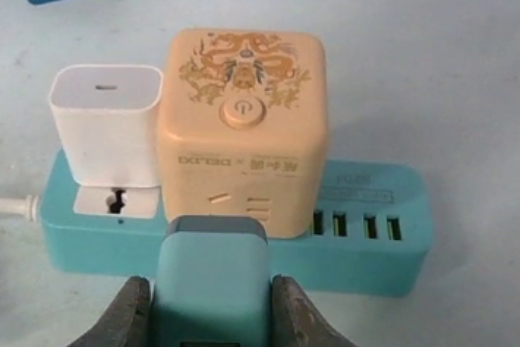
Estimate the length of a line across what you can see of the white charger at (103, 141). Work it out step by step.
Physical size ≈ 4.8 cm
Edge pixels: (102, 187), (106, 65)
Size in pixels = √((106 − 102)² + (187 − 65)²) = 122 px
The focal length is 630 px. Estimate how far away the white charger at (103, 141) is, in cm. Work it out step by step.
Distance = focal length × physical size / size in pixels = 630 × 4.8 / 122 = 24.8 cm
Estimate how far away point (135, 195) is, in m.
0.259
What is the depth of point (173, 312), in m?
0.128
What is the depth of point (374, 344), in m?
0.252
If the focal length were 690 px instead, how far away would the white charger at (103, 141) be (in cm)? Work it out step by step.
Distance = focal length × physical size / size in pixels = 690 × 4.8 / 122 = 27.1 cm
